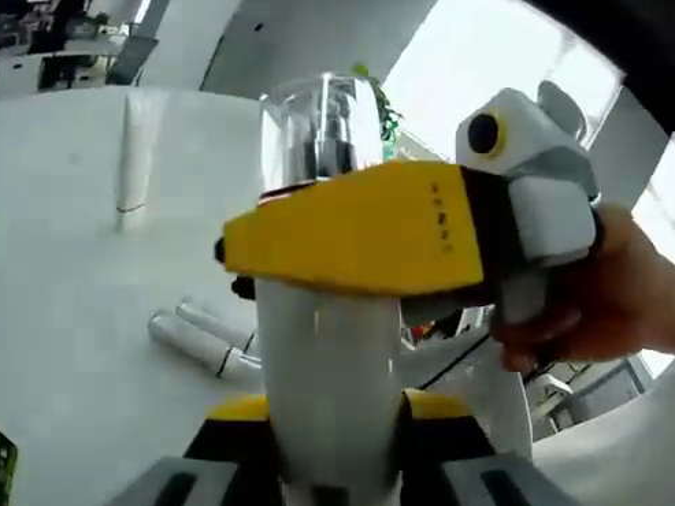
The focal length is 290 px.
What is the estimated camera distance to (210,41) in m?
2.122

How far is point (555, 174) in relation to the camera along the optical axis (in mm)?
94

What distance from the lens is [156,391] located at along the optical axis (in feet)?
0.652

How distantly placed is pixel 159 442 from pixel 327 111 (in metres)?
0.258

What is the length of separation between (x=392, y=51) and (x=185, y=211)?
2513 millimetres

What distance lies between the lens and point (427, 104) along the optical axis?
2.136 meters

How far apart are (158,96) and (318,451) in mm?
358

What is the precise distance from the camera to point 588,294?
0.095m

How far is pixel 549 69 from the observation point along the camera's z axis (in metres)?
1.522

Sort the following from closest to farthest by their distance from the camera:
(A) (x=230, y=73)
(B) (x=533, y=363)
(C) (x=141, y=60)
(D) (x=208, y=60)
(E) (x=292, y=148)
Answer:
(E) (x=292, y=148), (B) (x=533, y=363), (C) (x=141, y=60), (D) (x=208, y=60), (A) (x=230, y=73)

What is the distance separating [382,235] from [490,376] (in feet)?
0.852

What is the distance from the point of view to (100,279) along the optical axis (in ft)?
0.796

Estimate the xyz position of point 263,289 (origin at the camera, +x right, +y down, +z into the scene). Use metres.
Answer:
(-0.019, 0.009, 0.074)

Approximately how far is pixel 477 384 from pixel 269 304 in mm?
255

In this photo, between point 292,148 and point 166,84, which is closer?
point 292,148

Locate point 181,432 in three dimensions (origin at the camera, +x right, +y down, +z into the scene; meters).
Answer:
(-0.133, 0.151, 0.183)

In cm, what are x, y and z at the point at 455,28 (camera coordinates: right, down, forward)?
(100.6, -196.5, 177.9)

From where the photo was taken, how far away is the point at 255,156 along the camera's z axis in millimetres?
699

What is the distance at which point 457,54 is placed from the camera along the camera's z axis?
73.47 inches

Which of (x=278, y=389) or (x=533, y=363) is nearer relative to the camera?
(x=278, y=389)

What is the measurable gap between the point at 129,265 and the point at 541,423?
62.72 inches

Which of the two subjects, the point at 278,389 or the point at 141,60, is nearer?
the point at 278,389

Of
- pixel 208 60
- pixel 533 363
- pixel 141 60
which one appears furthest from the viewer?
pixel 208 60
